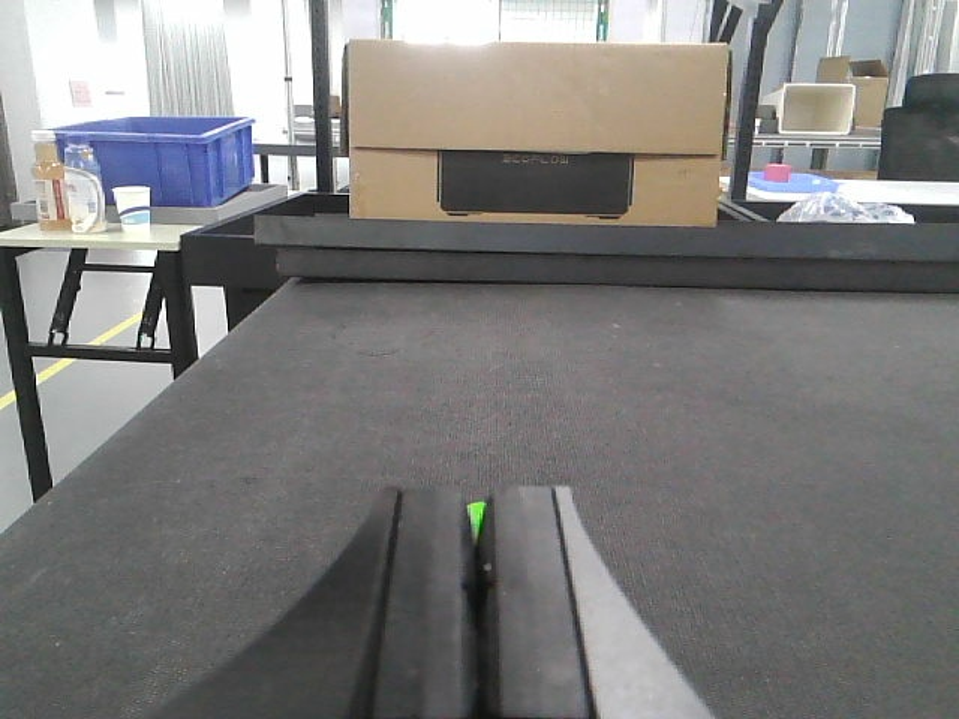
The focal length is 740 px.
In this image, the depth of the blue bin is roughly 166 cm.
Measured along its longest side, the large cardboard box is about 49 cm.
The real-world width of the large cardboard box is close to 22 cm.
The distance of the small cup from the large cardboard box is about 111 cm.
